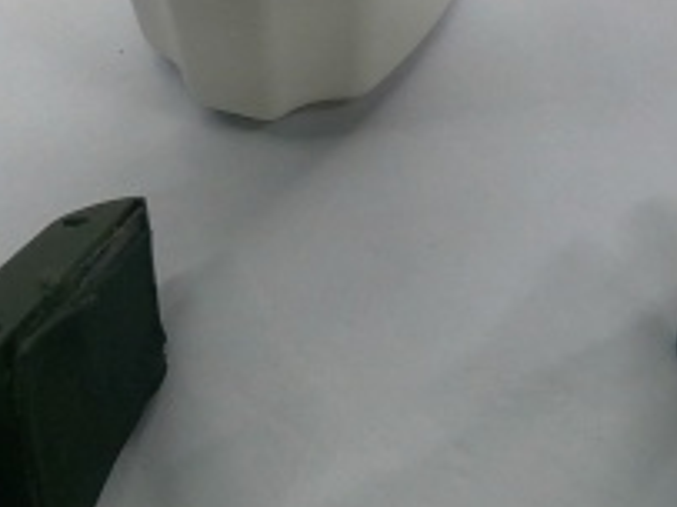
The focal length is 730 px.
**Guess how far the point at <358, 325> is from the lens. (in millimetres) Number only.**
107

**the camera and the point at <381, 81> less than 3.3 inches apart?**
no

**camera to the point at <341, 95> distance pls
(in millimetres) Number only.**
120

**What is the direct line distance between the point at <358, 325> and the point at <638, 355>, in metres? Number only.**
0.04

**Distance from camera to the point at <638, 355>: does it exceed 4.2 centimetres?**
yes

